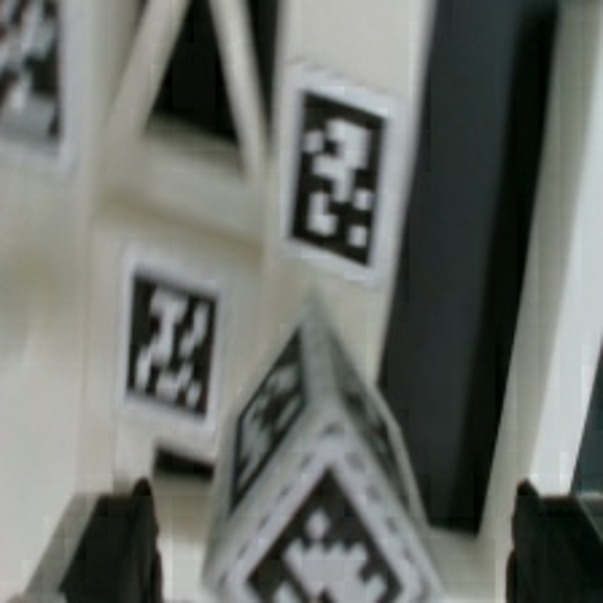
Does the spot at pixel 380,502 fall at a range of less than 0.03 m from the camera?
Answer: No.
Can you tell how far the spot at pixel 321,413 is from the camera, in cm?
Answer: Maybe 7.1 cm.
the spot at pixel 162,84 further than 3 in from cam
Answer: Yes.
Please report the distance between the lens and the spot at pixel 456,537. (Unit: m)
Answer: Roughly 0.232 m from the viewpoint.
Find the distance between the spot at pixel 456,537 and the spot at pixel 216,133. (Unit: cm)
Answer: My estimate is 17.2 cm.
